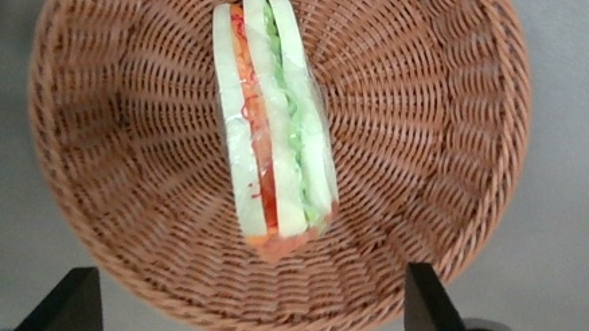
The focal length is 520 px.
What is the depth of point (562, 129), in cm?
35.5
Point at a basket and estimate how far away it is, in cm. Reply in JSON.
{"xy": [414, 39], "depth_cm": 33.3}
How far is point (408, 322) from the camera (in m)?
0.144
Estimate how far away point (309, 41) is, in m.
0.337
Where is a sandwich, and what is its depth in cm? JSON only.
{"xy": [276, 129], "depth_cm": 25.3}
